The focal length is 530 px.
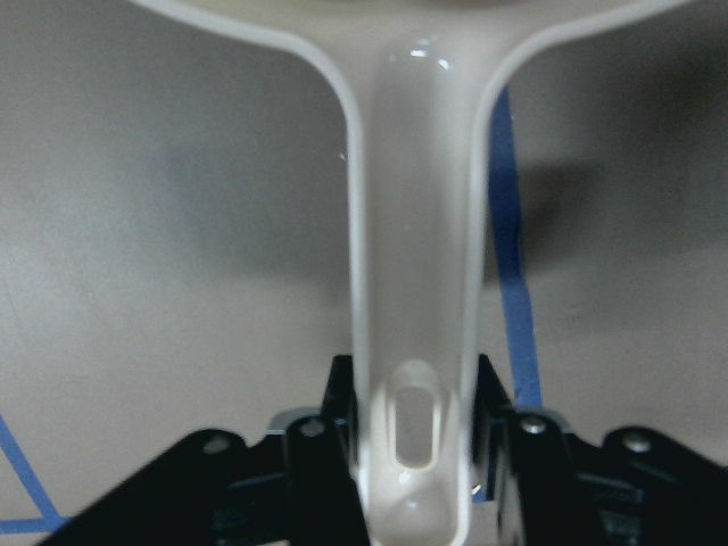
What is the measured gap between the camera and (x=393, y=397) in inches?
6.35

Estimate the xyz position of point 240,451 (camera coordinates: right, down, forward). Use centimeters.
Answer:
(-2.5, 3.5, 10.2)

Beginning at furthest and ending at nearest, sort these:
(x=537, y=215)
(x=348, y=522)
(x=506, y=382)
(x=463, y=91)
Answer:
(x=506, y=382) > (x=537, y=215) > (x=463, y=91) > (x=348, y=522)

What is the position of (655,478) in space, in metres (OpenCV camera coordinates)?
(0.052, 0.037, 0.094)

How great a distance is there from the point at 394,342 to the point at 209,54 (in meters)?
0.112

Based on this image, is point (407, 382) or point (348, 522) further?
point (407, 382)

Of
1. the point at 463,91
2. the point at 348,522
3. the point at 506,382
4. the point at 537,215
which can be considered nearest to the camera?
the point at 348,522

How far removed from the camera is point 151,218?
0.196 metres

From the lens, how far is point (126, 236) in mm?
200

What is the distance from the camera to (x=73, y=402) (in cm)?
22.8

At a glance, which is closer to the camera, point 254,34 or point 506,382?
point 254,34

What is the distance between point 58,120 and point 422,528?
185 mm

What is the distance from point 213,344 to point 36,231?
8.0 cm

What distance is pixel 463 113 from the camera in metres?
0.154

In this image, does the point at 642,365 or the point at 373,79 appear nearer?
the point at 373,79

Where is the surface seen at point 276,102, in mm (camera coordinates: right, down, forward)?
(-31, -57, 177)

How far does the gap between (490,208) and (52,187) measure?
0.529ft

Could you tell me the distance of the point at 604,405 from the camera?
0.200 meters

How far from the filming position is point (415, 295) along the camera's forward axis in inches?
6.41

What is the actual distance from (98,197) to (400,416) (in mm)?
151

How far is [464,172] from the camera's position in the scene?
0.156 metres

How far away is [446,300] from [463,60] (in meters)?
0.071

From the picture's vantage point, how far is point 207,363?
8.37 inches
